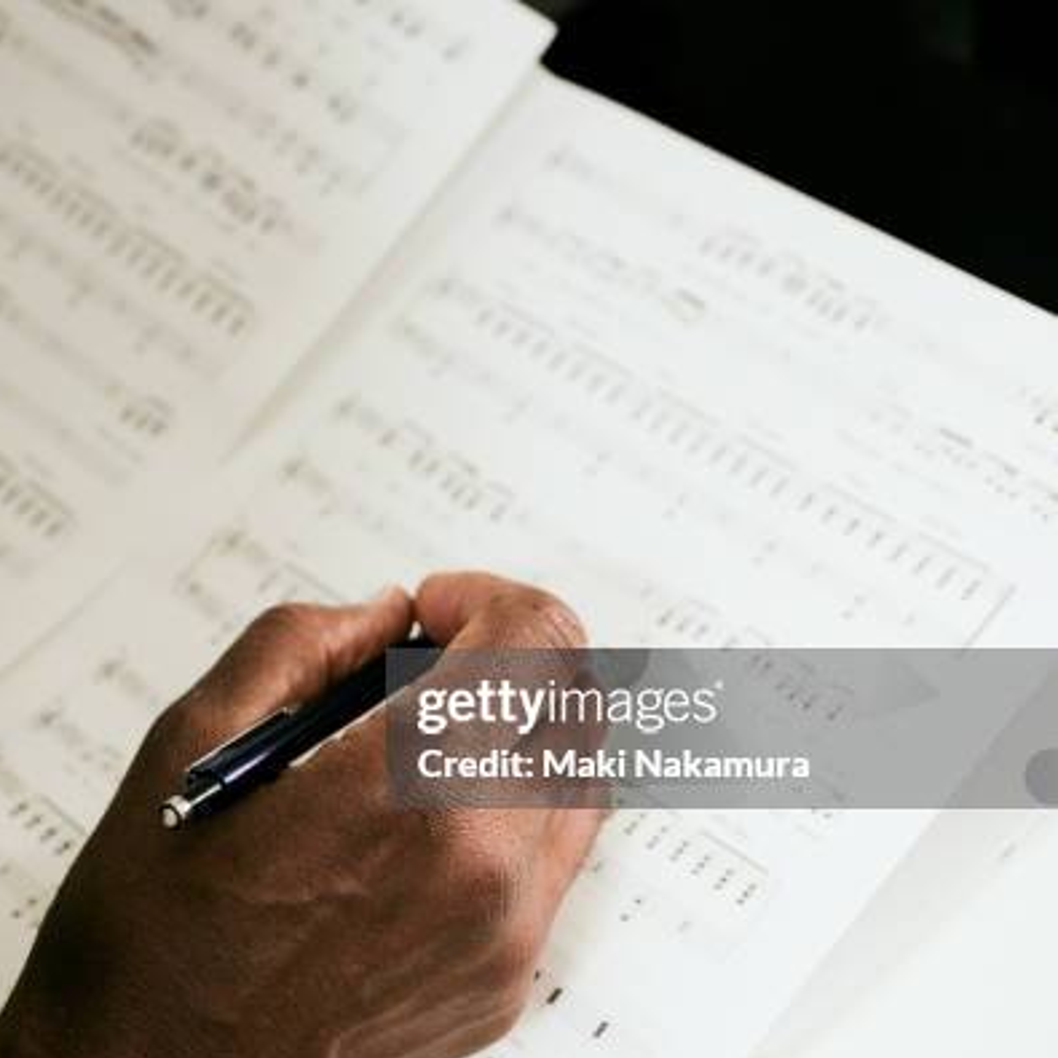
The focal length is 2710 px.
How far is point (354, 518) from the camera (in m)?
0.699
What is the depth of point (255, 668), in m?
0.617
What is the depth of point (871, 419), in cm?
67.3
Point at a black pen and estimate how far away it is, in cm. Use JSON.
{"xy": [290, 735], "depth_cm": 60.7}
